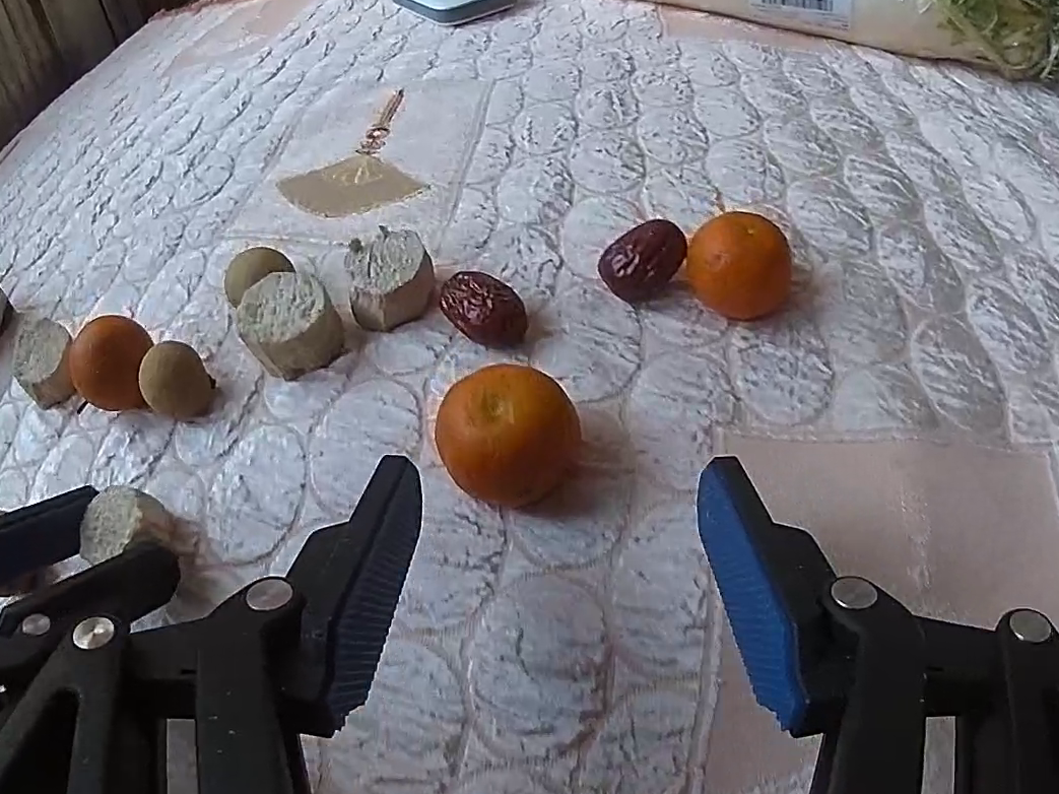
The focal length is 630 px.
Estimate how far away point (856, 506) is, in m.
0.137
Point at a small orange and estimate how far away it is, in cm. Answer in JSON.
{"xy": [507, 424], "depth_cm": 13.6}
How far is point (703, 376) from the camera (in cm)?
17.1
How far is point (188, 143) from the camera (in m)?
0.307
